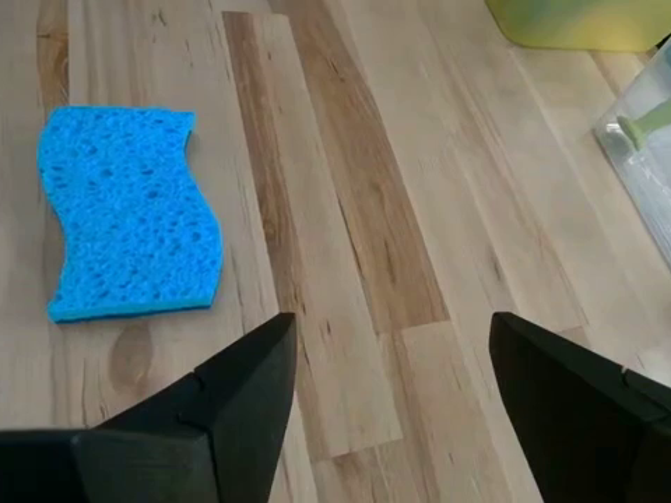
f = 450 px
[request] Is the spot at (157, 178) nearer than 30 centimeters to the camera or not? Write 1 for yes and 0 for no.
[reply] 1
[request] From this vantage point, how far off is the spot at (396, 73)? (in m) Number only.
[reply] 0.314
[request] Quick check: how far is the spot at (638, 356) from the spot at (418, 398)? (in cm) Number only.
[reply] 14.5
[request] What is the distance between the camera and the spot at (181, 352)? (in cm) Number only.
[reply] 20.2
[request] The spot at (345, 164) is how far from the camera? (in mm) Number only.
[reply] 269
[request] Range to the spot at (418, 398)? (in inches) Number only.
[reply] 8.6
